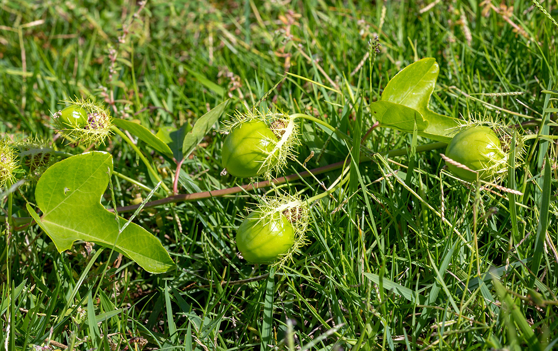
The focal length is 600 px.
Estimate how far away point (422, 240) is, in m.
0.25
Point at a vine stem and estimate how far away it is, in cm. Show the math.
Location: (251, 185)
Endpoints: (0, 218), (445, 145)
Size in the image = √((445 − 0)² + (218 − 145)²) = 451 px
Real size ≈ 21.5 cm
Depth = focal length × real size ÷ size in the image = 600 × 21.5 ÷ 451 = 28.6 cm
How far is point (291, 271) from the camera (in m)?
0.26
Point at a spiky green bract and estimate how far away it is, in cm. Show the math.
Location: (279, 130)
Endpoints: (236, 111), (294, 157)
Size in the image = √((294 − 236)² + (157 − 111)²) = 74 px
Real size ≈ 3.1 cm
Depth = focal length × real size ÷ size in the image = 600 × 3.1 ÷ 74 = 25.1 cm
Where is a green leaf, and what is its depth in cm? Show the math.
Location: (88, 213)
Endpoints: (44, 173), (167, 270)
Size in the image = √((167 − 44)² + (270 − 173)²) = 157 px
Real size ≈ 6.8 cm
Depth = focal length × real size ÷ size in the image = 600 × 6.8 ÷ 157 = 26.0 cm
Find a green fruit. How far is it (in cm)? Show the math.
Location: (475, 153)
Endpoints: (447, 166), (499, 141)
Size in the image = √((499 − 447)² + (166 − 141)²) = 58 px
Real size ≈ 2.3 cm
Depth = focal length × real size ÷ size in the image = 600 × 2.3 ÷ 58 = 23.8 cm
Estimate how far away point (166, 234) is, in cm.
30.4
